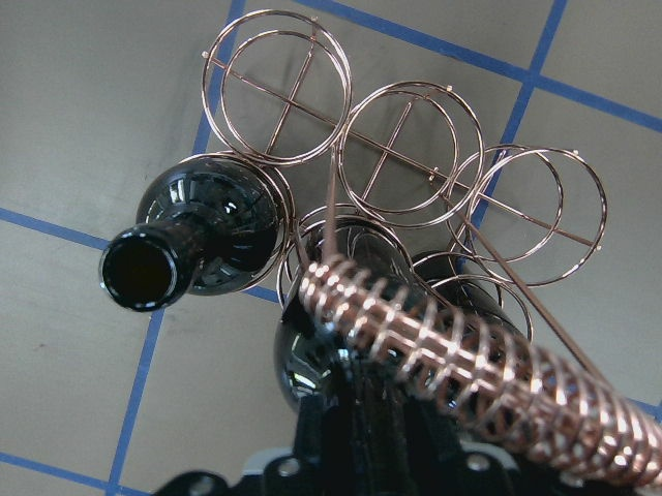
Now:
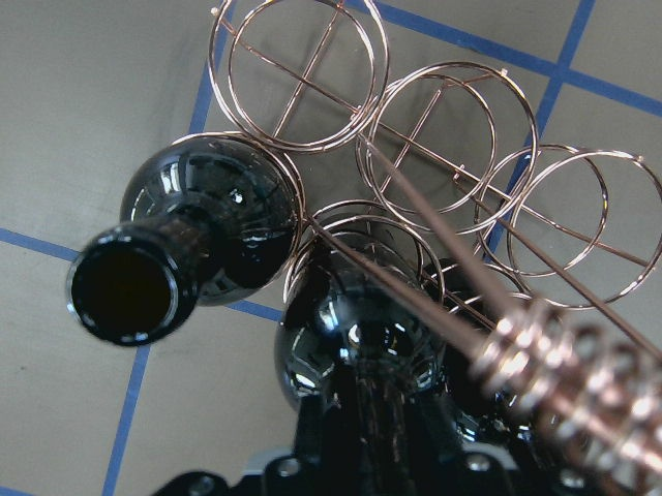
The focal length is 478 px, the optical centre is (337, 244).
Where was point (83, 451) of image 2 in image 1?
[96, 423]
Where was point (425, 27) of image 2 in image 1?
[411, 37]
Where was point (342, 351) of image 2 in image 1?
moved
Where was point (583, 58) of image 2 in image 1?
[552, 65]
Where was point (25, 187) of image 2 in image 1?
[49, 178]
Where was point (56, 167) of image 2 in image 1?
[77, 160]
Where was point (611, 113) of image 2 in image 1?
[578, 115]
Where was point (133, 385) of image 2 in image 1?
[144, 362]
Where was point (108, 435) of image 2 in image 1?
[119, 408]
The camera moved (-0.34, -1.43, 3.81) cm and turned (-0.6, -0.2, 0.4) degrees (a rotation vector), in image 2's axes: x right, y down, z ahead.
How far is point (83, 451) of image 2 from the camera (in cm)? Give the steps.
In image 1: (96, 423)
Lens distortion: small
Without the rotation = (96, 423) rotated by (0.6, 0.2, -0.4) degrees = (100, 419)
Shift in y = 419 − 451 = -32 px
Pixels from centre = 419 − 244 = 175 px
Depth = (focal length × move down − pixels from centre × move ahead) / shift = (478 × (-1.43) − 175 × 3.81) / (-32) = (-683.54 − 666.75) / (-32) = -1350.29 / (-32) = 42.2 cm
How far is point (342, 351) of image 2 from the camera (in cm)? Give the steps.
In image 1: it moved, so can't triangulate
Depth by eye ≈ 16.0 cm
